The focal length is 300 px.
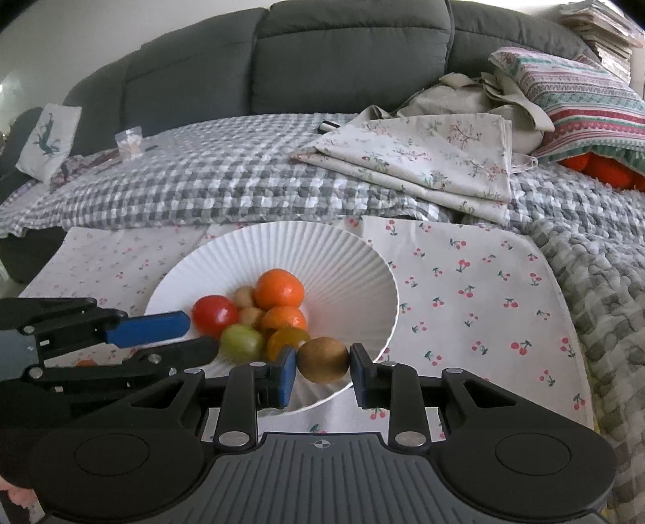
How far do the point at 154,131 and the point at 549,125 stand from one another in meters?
1.144

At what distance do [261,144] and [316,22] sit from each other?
1.732 feet

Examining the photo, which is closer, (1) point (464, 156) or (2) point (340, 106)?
(1) point (464, 156)

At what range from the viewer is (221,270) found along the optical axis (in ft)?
0.957

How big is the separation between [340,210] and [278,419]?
0.251 metres

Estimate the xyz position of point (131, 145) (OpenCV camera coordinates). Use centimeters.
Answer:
(-46.9, -32.4, 57.0)

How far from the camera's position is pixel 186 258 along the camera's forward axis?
285 millimetres

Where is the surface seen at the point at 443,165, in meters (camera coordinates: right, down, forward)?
(0.172, -0.162, 0.387)

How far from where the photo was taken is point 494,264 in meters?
0.270

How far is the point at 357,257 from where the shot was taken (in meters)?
0.273

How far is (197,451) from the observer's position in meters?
0.050

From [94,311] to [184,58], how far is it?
1.063 m

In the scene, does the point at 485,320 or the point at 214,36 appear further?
the point at 214,36

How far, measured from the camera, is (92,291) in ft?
1.082

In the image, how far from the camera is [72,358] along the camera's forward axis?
0.793 ft

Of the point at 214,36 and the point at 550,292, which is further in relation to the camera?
the point at 214,36

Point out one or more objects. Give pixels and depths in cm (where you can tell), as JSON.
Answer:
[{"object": "brown fruit", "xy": [323, 360], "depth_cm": 13.1}, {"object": "yellow-brown fruit", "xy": [288, 339]}]

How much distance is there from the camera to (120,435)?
0.162 feet
